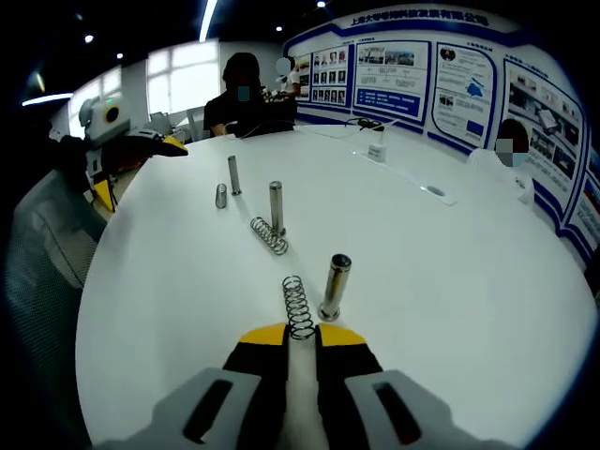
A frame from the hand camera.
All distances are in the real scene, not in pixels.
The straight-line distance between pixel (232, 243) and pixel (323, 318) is 4.7 in.
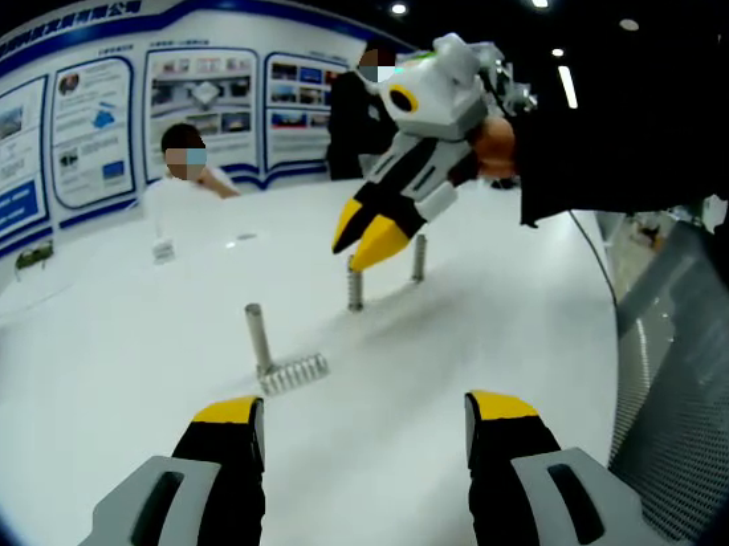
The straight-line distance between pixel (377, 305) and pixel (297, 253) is 7.5 in.
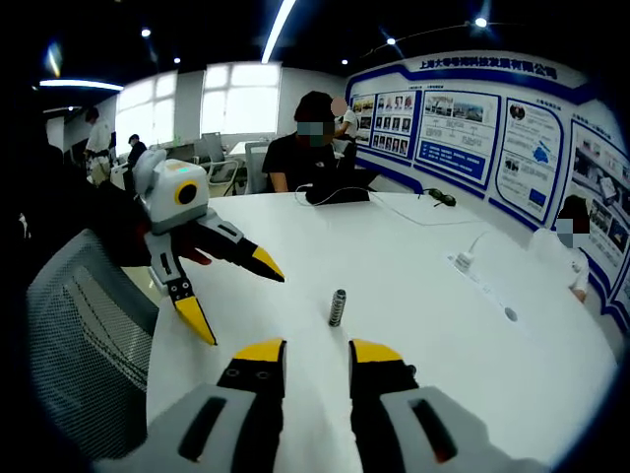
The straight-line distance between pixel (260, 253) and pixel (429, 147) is 108.5 in.
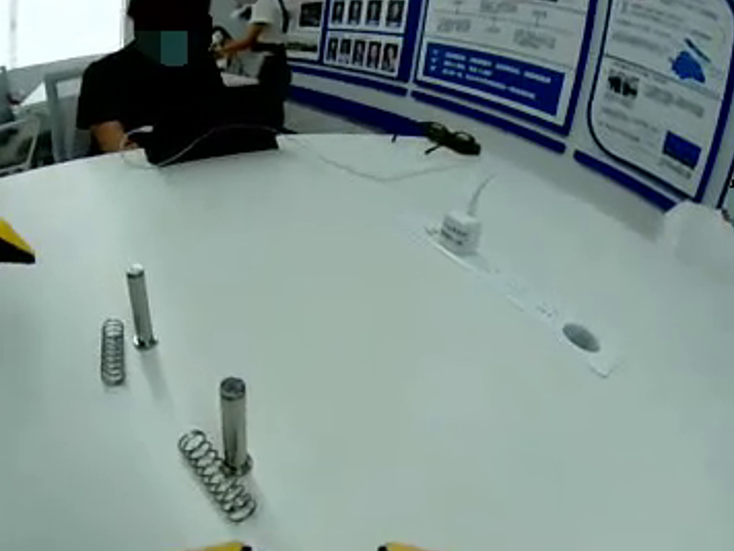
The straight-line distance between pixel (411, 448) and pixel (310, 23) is 161.7 in.
